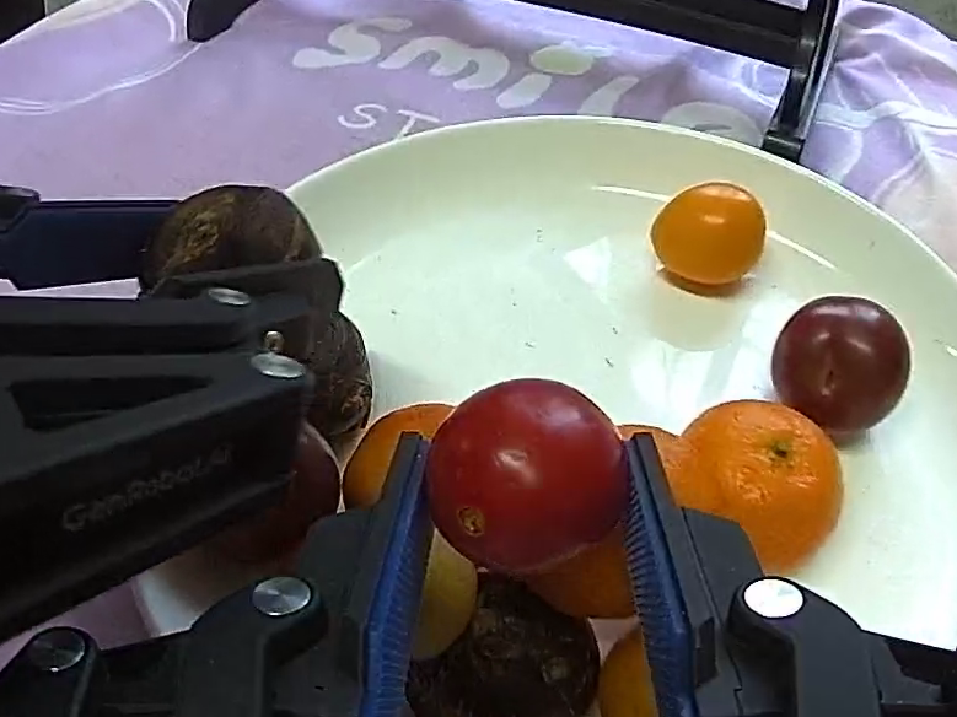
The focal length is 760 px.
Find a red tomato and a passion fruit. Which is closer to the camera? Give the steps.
Red tomato: pixel (527, 473), depth ≈ 10.1 cm
Passion fruit: pixel (230, 233), depth ≈ 15.3 cm
Comparison: 10.1 < 15.3
Closer: red tomato
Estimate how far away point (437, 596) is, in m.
0.13
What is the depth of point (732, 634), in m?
0.07
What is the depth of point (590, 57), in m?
0.38
